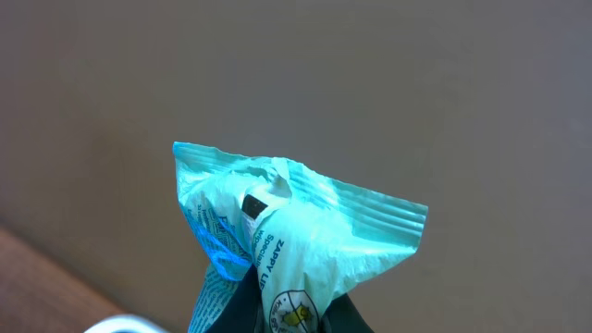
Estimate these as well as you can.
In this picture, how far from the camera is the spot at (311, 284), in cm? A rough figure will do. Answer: 7 cm
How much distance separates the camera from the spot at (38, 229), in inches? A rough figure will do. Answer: 9 in
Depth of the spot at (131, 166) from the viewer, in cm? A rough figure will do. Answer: 21 cm
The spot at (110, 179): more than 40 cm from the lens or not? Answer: no
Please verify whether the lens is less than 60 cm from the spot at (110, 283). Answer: yes
